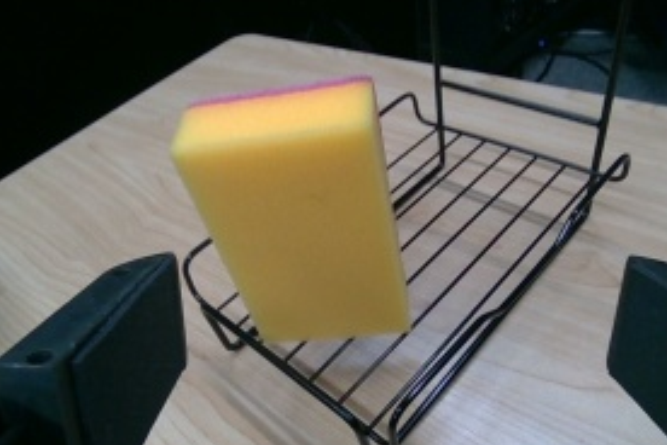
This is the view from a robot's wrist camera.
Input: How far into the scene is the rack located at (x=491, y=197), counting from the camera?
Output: roughly 0.340 meters
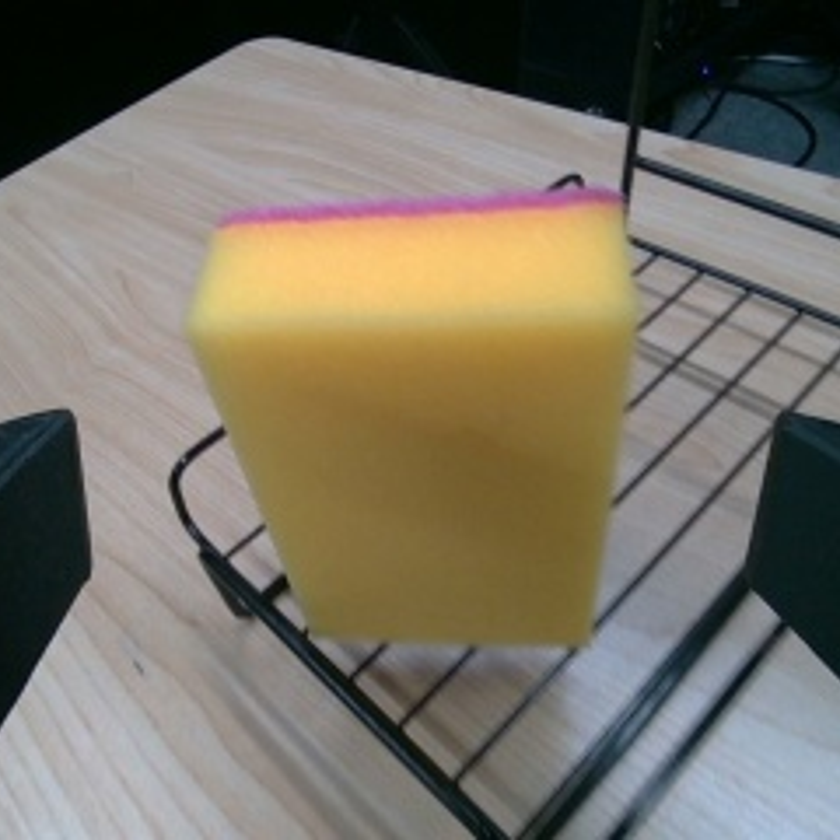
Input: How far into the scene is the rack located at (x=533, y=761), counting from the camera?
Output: roughly 0.202 meters
